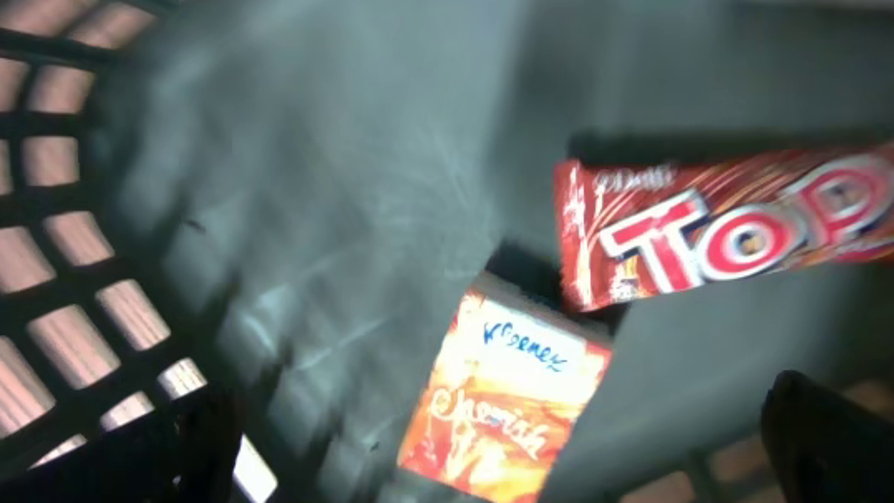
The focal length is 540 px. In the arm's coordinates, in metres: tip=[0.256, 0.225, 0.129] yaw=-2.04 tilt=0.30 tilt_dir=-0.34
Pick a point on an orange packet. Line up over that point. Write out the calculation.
Orange packet: pixel (501, 407)
Spot straight below the gripper: (509, 255)
Offset right in the picture: about -0.002 m
Offset up in the picture: about -0.046 m
Picture right, in the arm's axes = (cos(yaw), sin(yaw)) = (cos(-2.04), sin(-2.04)) = (-0.452, -0.892)
Picture up, in the arm's axes = (-sin(yaw), cos(yaw)) = (0.892, -0.452)
Move = offset right * picture right + offset up * picture up = -0.002 * (-0.452, -0.892) + (-0.046) * (0.892, -0.452) = (-0.040, 0.023) m
Target = tip + move = (0.256, 0.225) + (-0.040, 0.023) = (0.216, 0.248) m
Distance to move = sqrt((-0.040)^2 + 0.023^2) = 0.046 m
Lined up to begin with (within 0.02 m)? 0.046 >= 0.02, so no
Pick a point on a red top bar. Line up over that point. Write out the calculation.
Red top bar: pixel (782, 226)
Spot straight below the gripper: (509, 255)
Offset right in the picture: about 0.086 m
Offset up in the picture: about 0.018 m
Picture right, in the arm's axes = (cos(yaw), sin(yaw)) = (cos(-2.04), sin(-2.04)) = (-0.452, -0.892)
Picture up, in the arm's axes = (-sin(yaw), cos(yaw)) = (0.892, -0.452)
Move = offset right * picture right + offset up * picture up = 0.086 * (-0.452, -0.892) + 0.018 * (0.892, -0.452) = (-0.023, -0.085) m
Target = tip + move = (0.256, 0.225) + (-0.023, -0.085) = (0.233, 0.140) m
Distance to move = sqrt((-0.023)^2 + (-0.085)^2) = 0.088 m
Lined up to begin with (within 0.02 m)? 0.088 >= 0.02, so no
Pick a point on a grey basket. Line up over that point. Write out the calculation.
Grey basket: pixel (334, 160)
Spot straight below the gripper: (509, 255)
Offset right in the picture: about -0.065 m
Offset up in the picture: about 0.034 m
Picture right, in the arm's axes = (cos(yaw), sin(yaw)) = (cos(-2.04), sin(-2.04)) = (-0.452, -0.892)
Picture up, in the arm's axes = (-sin(yaw), cos(yaw)) = (0.892, -0.452)
Move = offset right * picture right + offset up * picture up = -0.065 * (-0.452, -0.892) + 0.034 * (0.892, -0.452) = (0.060, 0.043) m
Target = tip + move = (0.256, 0.225) + (0.060, 0.043) = (0.316, 0.268) m
Distance to move = sqrt(0.060^2 + 0.043^2) = 0.074 m
Lined up to begin with (within 0.02 m)? 0.074 >= 0.02, so no
